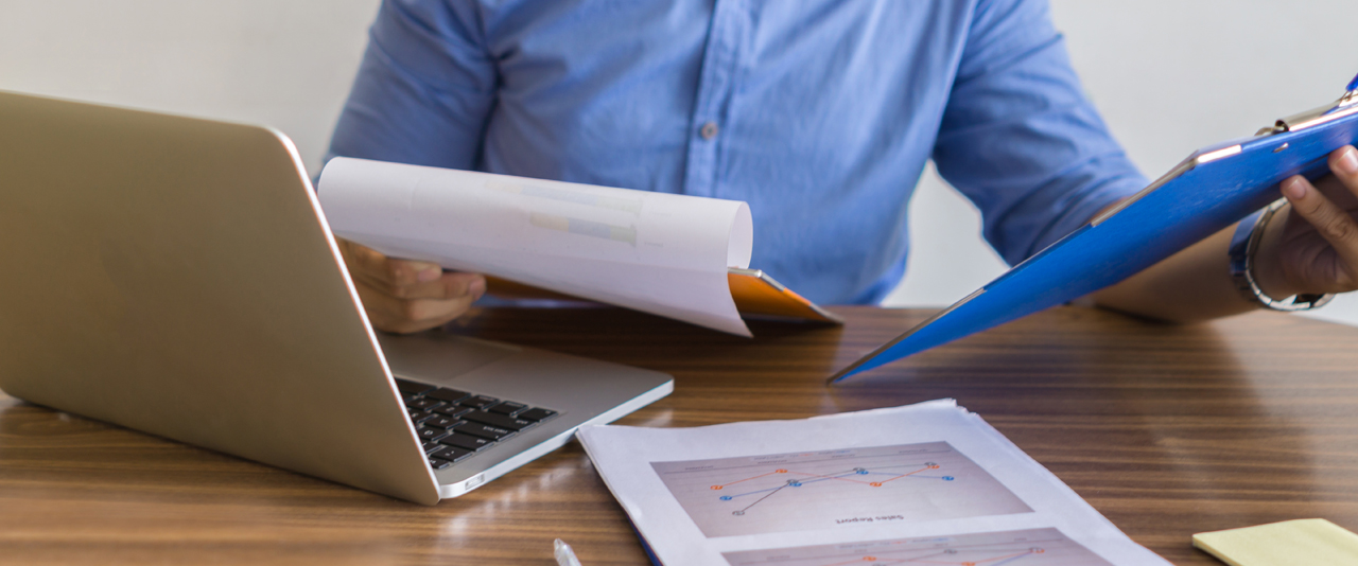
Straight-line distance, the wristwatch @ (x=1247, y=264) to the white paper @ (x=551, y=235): 16.1 inches.
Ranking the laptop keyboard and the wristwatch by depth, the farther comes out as the wristwatch.
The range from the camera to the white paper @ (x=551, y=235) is 16.7 inches.
